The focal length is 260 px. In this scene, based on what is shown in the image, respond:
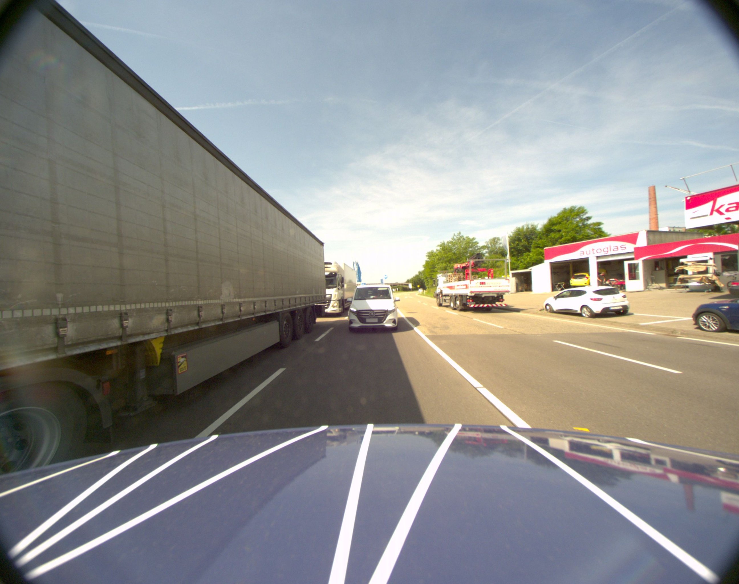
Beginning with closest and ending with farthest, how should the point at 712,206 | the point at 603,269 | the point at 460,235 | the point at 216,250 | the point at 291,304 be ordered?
the point at 216,250 < the point at 291,304 < the point at 712,206 < the point at 603,269 < the point at 460,235

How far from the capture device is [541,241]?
38.1 meters

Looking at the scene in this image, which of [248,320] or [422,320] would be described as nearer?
[248,320]

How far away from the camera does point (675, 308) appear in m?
12.6

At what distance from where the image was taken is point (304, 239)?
9651 mm

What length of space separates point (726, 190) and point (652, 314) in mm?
5961

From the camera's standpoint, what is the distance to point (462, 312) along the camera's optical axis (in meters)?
18.7

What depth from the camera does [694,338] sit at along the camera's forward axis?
7.38 metres

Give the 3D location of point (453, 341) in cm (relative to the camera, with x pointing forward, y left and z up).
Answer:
(831, -264, -148)

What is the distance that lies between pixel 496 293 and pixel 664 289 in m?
16.0

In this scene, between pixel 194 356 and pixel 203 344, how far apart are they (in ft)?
3.61

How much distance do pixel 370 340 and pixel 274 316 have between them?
11.5 feet

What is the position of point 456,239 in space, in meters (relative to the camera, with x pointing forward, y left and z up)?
(52.83, -17.40, 11.24)

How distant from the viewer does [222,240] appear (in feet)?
14.4

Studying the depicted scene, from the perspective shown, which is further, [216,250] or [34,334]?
[216,250]

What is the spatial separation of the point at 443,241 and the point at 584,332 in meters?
45.5

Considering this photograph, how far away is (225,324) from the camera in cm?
439

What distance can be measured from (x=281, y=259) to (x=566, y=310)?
14.1 metres

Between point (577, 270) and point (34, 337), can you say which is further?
point (577, 270)

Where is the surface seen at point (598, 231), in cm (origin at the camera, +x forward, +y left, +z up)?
(3287, -2885, 800)

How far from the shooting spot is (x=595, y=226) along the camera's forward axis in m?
33.1

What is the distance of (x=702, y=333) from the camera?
8181 millimetres

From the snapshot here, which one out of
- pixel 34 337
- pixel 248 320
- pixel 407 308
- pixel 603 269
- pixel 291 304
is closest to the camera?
pixel 34 337
